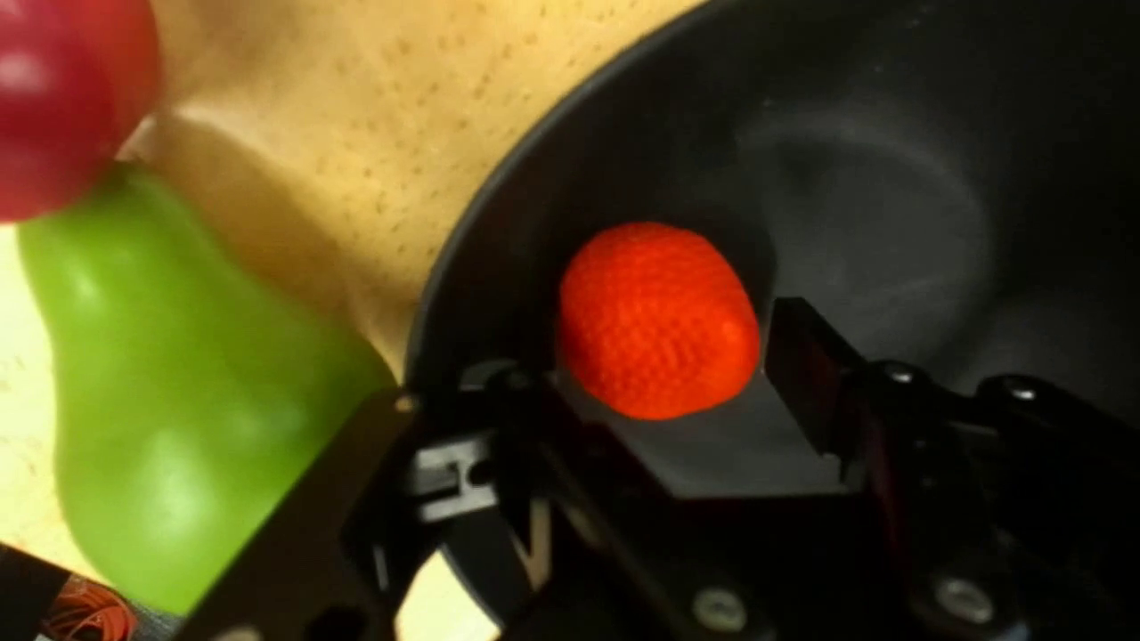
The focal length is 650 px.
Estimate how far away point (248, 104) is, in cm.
13.8
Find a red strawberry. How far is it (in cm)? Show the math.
Position in the image: (655, 320)
Endpoints: (659, 223), (659, 420)
Span in the image = 420 - 223 = 197 px
Actual span ≈ 4.4 cm
Distance = focal length * actual span / span in the image = 650 * 4.4 / 197 = 14.5 cm
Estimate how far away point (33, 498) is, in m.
0.181
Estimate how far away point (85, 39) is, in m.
0.094
